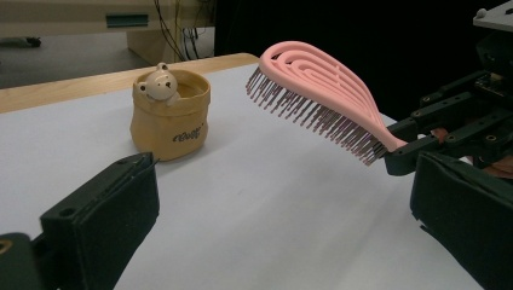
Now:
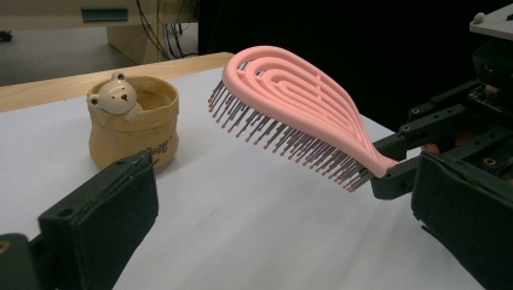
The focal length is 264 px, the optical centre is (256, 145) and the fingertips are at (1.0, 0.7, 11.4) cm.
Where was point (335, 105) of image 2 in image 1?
[352, 91]
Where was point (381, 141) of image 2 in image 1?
[394, 125]
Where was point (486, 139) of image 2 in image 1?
[489, 120]
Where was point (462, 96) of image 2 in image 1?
[470, 84]
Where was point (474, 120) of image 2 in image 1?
[480, 105]
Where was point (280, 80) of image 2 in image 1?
[305, 68]
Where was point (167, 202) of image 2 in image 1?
[196, 185]
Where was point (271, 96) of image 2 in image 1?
[300, 79]
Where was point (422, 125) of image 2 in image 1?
[432, 110]
